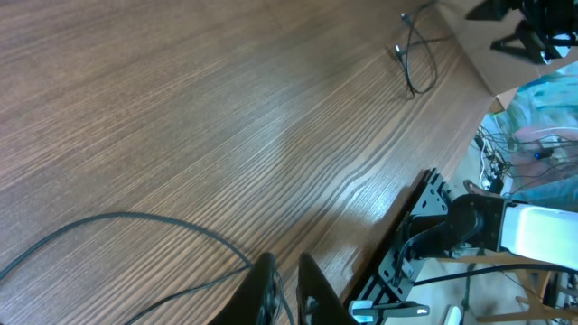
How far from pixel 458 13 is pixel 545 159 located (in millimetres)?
2014

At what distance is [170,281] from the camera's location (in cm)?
30.4

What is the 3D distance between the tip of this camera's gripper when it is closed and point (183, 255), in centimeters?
25.7

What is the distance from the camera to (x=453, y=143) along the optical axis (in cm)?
62.2

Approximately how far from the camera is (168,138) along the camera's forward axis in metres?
0.337

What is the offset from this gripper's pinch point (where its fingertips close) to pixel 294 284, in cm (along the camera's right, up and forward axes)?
(0.8, -12.1, 27.6)

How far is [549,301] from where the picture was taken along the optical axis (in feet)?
5.497

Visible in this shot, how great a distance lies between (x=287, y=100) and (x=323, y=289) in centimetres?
38.5

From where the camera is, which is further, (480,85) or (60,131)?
(480,85)

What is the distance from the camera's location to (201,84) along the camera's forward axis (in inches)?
14.69

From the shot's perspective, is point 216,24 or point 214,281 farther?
point 216,24

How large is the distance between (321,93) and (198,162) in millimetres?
228

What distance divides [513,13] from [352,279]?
69.0 cm

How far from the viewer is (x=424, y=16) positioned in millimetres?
687

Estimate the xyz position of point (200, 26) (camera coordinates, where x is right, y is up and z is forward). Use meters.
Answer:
(-0.120, 0.184, 0.391)

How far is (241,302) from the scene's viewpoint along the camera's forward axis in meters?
0.062

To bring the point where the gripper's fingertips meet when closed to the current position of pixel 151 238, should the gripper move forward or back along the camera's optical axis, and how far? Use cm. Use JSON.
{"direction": "forward", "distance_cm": 21.0}

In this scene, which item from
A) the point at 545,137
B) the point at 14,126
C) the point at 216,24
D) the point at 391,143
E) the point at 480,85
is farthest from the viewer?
the point at 545,137

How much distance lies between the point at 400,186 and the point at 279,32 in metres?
0.327

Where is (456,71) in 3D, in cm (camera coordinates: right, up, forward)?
(40.3, 22.1, 70.0)

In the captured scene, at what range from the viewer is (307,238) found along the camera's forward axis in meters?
0.396

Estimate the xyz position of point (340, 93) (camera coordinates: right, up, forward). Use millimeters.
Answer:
(85, 117, 490)

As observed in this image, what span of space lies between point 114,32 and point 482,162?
8.480 feet

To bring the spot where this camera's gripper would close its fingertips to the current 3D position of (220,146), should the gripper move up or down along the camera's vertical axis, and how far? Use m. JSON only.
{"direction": "up", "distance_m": 0.054}

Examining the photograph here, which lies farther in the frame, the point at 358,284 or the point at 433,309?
the point at 433,309

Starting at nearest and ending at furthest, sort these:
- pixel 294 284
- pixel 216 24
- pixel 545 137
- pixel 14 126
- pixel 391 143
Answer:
1. pixel 14 126
2. pixel 294 284
3. pixel 216 24
4. pixel 391 143
5. pixel 545 137

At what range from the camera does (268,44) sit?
1.447 feet
